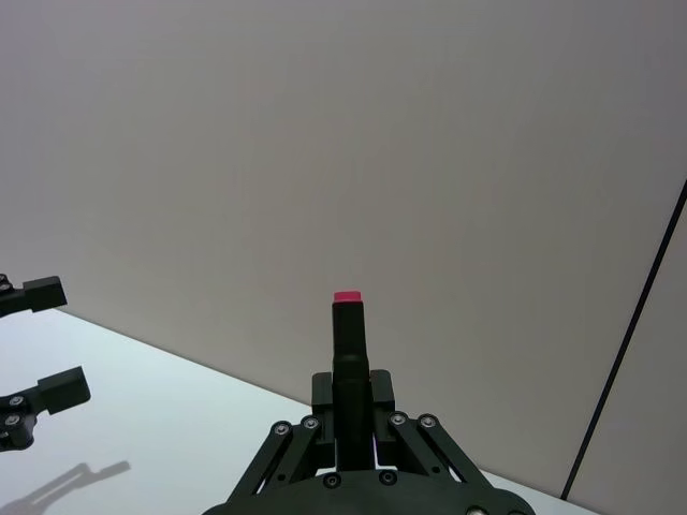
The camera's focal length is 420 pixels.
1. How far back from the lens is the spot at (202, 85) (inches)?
It's roughly 14.2 in from the lens.
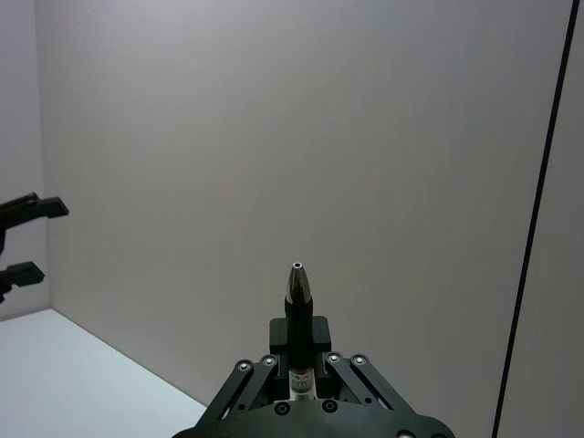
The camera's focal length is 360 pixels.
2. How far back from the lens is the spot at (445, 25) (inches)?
It's roughly 13.0 in from the lens.
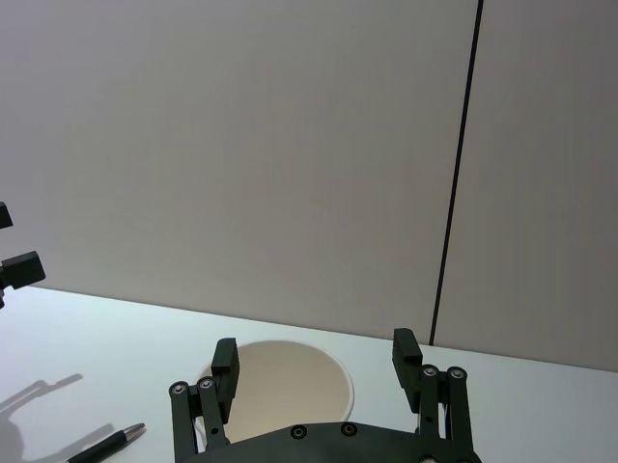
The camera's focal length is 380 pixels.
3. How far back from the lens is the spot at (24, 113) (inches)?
It's roughly 17.5 in from the lens.
